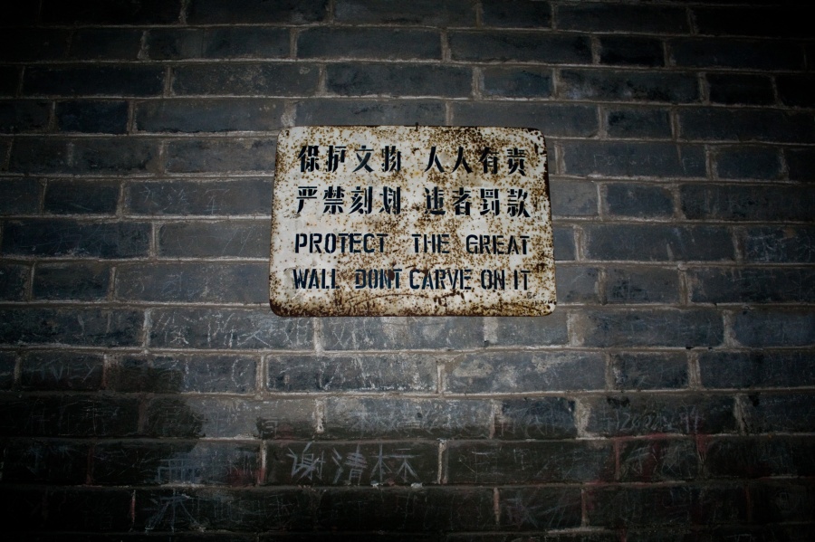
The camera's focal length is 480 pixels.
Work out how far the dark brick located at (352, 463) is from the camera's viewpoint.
99.1 cm from the camera.
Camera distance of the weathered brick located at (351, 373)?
101.8 cm from the camera.
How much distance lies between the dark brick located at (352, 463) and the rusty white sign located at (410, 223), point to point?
approx 51.3 cm
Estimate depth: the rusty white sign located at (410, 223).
It's 104.5 cm away.
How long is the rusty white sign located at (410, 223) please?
About 59.9 cm.
